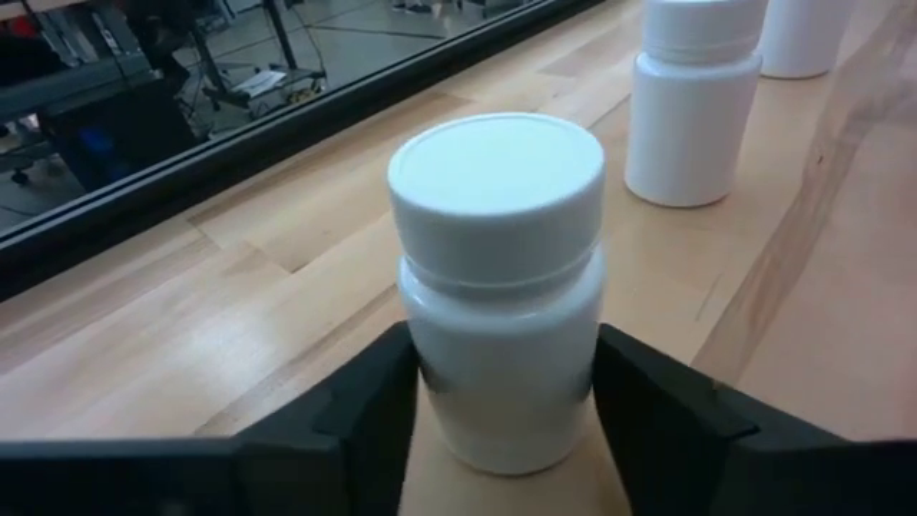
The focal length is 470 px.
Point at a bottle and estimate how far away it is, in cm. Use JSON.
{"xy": [497, 177], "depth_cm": 6.8}
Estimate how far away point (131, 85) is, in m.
2.05
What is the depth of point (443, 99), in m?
0.30
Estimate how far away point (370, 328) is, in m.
0.15
